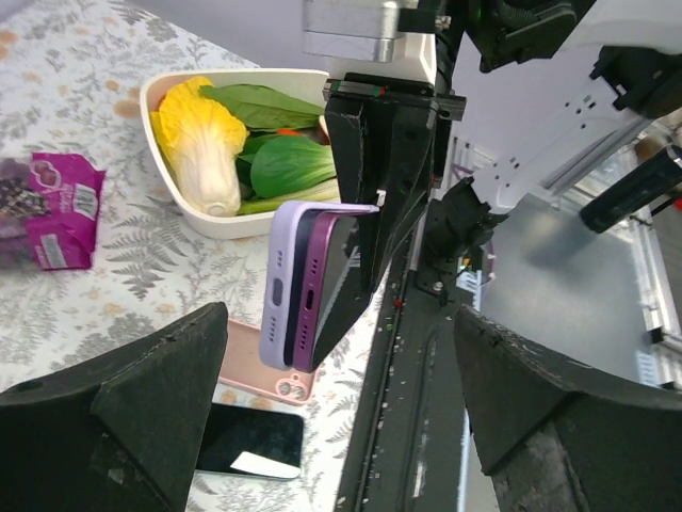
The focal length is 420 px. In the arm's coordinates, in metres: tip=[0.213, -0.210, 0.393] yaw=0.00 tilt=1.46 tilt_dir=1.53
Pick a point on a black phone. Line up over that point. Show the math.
Black phone: pixel (250, 440)
Spot straight below the gripper: (313, 346)
Gap right in the image ≈ 0.020 m, after correcting for the viewing angle (in raw pixels, the point is left of the landing spot)
Gap up in the image ≈ 0.021 m, after correcting for the viewing angle (in raw pixels, the point is below the landing spot)
Image right, in the arm's axes = (cos(yaw), sin(yaw)) = (cos(0.00), sin(0.00)) = (1.000, 0.000)
Image up, in the arm's axes = (-sin(yaw), cos(yaw)) = (0.000, 1.000)
Move = gap right × image right + gap up × image up = 0.020 × (1.000, 0.000) + 0.021 × (0.000, 1.000) = (0.020, 0.021) m
Goal = tip + move = (0.213, -0.210) + (0.020, 0.021) = (0.233, -0.189) m
Distance to move = √(0.020² + 0.021²) = 0.029 m
Lined up to begin with (within 0.02 m)? 0.029 ≥ 0.02, so no
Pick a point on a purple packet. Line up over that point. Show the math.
Purple packet: pixel (49, 208)
Spot straight below the gripper: (313, 346)
Gap right in the image ≈ -0.239 m
Gap up in the image ≈ 0.230 m
Image right, in the arm's axes = (cos(yaw), sin(yaw)) = (cos(0.00), sin(0.00)) = (1.000, 0.000)
Image up, in the arm's axes = (-sin(yaw), cos(yaw)) = (0.000, 1.000)
Move = gap right × image right + gap up × image up = -0.239 × (1.000, 0.000) + 0.230 × (0.000, 1.000) = (-0.239, 0.230) m
Goal = tip + move = (0.213, -0.210) + (-0.239, 0.230) = (-0.026, 0.020) m
Distance to move = √((-0.239)² + 0.230²) = 0.332 m
Lined up to begin with (within 0.02 m)? 0.332 ≥ 0.02, so no
